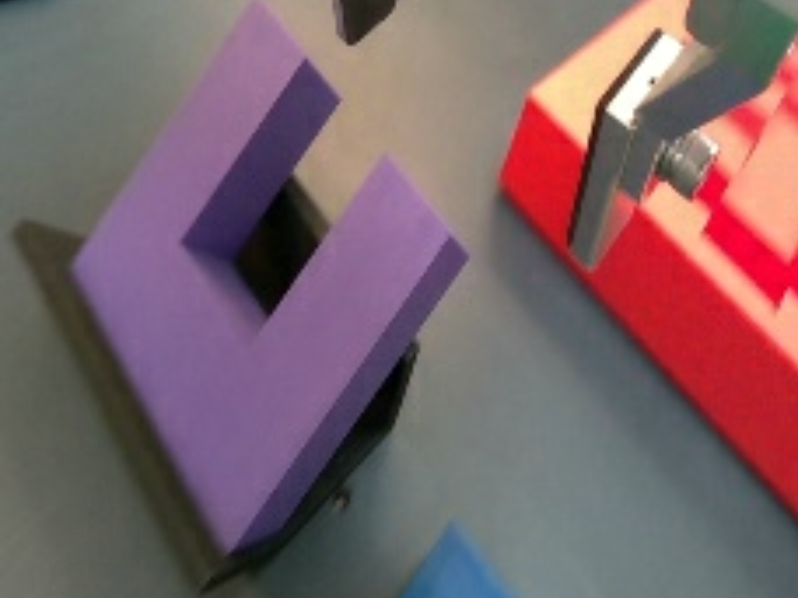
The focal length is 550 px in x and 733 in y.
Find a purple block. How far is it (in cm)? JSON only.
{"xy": [246, 407], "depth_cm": 16.7}
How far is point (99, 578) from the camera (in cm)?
17.6
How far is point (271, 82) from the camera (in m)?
0.185
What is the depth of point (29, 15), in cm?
28.7
